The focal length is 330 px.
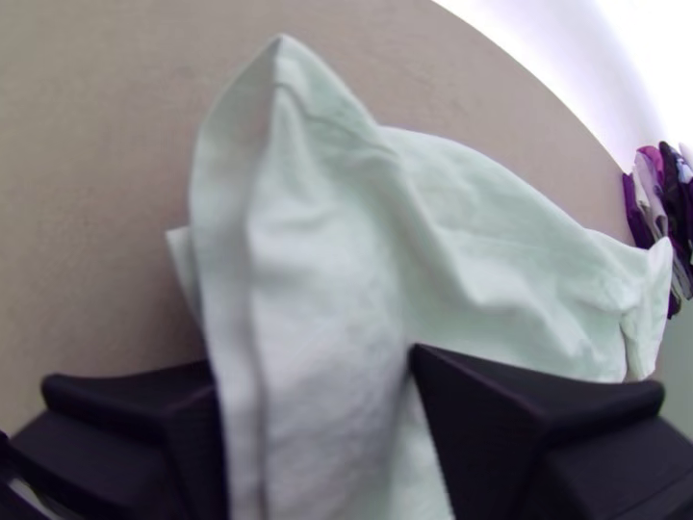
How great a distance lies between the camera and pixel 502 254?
14.8 centimetres

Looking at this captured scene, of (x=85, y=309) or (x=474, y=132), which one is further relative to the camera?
(x=474, y=132)

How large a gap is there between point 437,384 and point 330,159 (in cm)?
8.1

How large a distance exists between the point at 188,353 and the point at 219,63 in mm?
124

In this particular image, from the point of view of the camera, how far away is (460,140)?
19.6 cm

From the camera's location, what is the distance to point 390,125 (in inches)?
6.54

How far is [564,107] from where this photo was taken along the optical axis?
364 mm

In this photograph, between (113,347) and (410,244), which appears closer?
(113,347)

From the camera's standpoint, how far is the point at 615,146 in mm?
512

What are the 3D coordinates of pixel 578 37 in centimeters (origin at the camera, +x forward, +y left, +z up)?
(30.5, -33.1, 32.3)

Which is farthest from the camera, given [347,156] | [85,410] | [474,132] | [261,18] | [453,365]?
[474,132]

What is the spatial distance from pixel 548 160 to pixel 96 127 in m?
0.345

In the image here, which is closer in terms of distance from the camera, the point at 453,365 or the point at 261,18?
the point at 453,365

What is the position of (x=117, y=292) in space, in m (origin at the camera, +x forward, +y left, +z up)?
(0.091, 0.076, -0.010)

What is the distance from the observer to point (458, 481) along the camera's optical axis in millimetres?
69

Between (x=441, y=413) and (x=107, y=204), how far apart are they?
5.02 inches

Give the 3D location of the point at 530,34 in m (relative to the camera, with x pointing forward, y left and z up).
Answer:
(0.318, -0.246, 0.306)

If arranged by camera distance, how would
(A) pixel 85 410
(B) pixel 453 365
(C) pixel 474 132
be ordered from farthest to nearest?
1. (C) pixel 474 132
2. (B) pixel 453 365
3. (A) pixel 85 410

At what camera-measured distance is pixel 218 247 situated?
0.310 ft

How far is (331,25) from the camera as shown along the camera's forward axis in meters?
0.163

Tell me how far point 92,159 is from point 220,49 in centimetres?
7.8

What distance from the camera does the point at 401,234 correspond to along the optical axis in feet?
0.394
